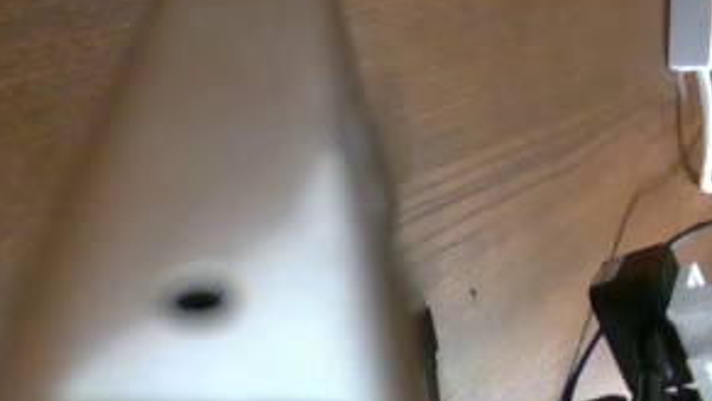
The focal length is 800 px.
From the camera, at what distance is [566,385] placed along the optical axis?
1.488ft

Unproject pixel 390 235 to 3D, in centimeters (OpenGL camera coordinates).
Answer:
(1.2, -1.4, -30.8)

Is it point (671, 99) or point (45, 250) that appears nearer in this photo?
point (45, 250)

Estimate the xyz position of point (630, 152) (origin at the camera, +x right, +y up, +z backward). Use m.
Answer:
(0.159, 0.027, -0.491)

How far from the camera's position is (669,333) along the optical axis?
260 millimetres

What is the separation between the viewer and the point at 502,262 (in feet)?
1.252

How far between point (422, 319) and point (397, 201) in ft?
0.178

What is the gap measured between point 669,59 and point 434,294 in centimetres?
27.7

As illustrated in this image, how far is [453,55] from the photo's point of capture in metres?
0.334

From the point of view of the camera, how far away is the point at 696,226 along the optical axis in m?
0.602

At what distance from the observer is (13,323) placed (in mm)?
186

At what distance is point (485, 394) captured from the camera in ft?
1.247

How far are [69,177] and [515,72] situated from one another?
9.19 inches

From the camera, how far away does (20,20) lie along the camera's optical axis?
0.608 feet

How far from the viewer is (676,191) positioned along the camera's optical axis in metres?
0.563

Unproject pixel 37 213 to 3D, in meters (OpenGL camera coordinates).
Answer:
(-0.079, -0.003, -0.191)

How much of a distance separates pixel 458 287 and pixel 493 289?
31 millimetres

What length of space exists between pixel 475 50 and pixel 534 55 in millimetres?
51

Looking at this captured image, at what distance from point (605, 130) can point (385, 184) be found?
0.205 metres
